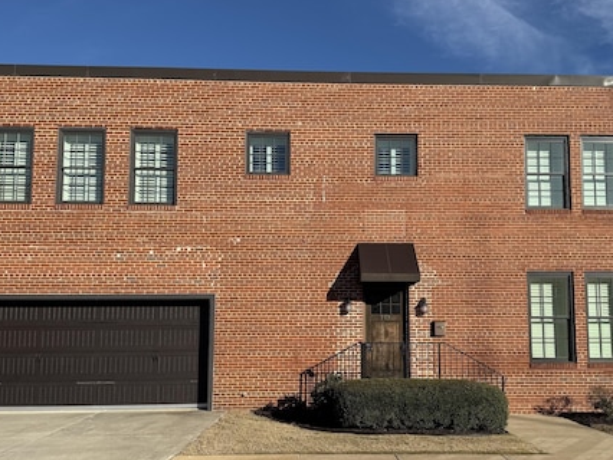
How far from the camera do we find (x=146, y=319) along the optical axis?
13776mm

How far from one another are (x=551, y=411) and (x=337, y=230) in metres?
6.01

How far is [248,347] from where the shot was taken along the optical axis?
44.2 ft

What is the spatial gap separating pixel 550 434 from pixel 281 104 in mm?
8806

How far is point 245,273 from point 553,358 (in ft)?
22.9

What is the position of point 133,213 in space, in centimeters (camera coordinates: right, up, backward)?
(-370, 34, -1389)

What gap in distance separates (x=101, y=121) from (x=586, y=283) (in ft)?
36.9

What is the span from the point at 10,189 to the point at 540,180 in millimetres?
11669

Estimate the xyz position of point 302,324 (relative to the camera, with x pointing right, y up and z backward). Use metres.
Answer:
(-0.07, -2.02, -13.46)

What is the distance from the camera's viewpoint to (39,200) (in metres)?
14.0

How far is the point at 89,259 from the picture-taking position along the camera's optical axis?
1369cm

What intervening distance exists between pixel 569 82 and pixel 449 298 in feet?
18.7

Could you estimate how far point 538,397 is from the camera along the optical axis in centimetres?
1311

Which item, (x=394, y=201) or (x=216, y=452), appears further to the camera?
(x=394, y=201)

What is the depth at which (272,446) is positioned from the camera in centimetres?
958

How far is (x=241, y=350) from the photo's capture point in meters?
13.5

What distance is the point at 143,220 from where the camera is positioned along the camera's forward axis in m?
13.9

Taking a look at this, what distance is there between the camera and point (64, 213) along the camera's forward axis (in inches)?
548

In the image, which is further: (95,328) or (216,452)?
(95,328)

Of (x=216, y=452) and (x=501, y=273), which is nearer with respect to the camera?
(x=216, y=452)

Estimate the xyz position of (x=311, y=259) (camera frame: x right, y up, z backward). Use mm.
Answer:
(116, -643, -13680)
